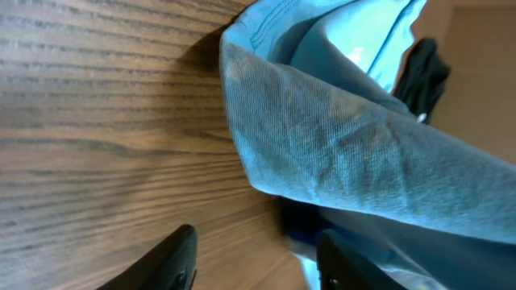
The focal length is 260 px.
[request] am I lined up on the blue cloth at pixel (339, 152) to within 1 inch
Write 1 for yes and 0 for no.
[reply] 0
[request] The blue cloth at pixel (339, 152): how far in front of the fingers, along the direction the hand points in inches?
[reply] 0.8 inches.
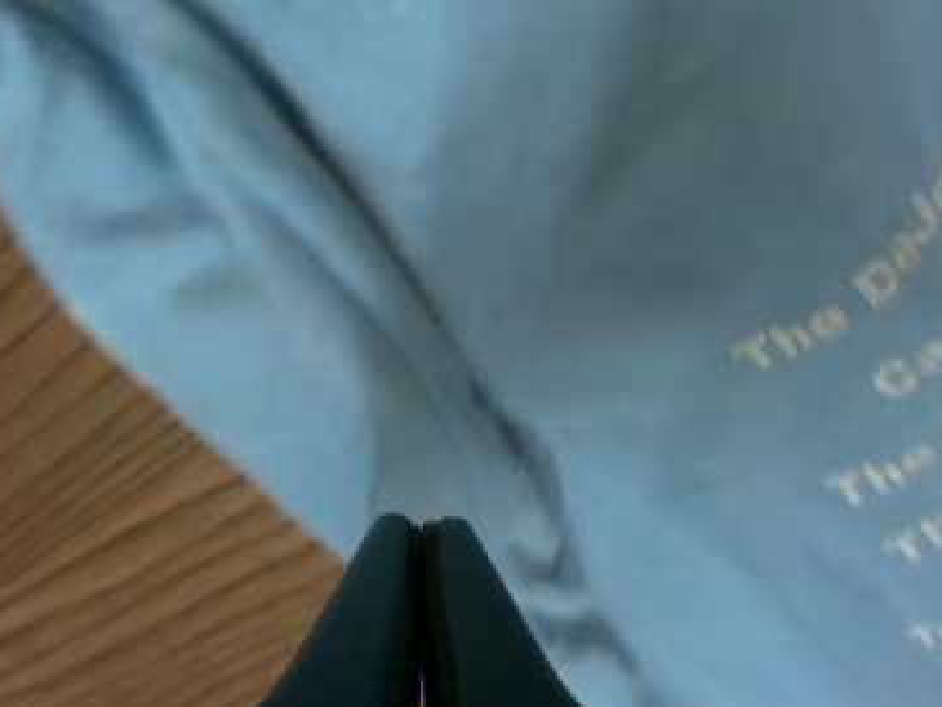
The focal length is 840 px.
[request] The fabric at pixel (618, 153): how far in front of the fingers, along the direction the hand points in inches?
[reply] 3.5 inches.
